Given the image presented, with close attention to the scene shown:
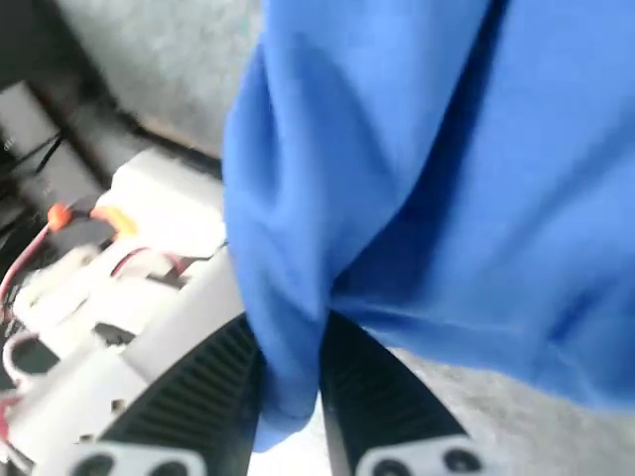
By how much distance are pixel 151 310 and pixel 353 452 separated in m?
0.12

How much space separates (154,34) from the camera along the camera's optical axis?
14.3cm

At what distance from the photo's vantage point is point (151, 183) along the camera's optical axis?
0.567 ft

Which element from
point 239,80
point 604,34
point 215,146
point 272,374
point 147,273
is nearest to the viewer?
point 604,34

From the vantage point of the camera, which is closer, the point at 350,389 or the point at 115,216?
the point at 350,389

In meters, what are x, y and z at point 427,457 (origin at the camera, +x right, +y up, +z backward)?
(0.017, -0.037, -0.075)

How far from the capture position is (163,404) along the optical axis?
8.6cm

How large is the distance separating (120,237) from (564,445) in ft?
0.68

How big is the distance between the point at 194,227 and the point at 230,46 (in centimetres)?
7.3

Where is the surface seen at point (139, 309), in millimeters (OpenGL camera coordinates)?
(-71, -27, -170)

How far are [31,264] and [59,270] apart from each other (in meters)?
0.02

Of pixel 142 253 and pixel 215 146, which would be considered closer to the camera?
pixel 215 146

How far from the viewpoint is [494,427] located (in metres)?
0.19

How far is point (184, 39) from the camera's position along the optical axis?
0.451 ft

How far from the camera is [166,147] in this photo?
17.9cm

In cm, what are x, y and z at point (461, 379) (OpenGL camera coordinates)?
(5.5, -5.7, -18.2)

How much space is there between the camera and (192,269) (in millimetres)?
186

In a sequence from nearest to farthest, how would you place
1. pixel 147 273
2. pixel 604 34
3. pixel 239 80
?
pixel 604 34
pixel 239 80
pixel 147 273

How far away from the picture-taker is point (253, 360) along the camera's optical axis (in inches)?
4.13

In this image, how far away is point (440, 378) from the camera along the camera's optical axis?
7.45 inches

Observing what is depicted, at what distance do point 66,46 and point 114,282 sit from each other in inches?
3.56
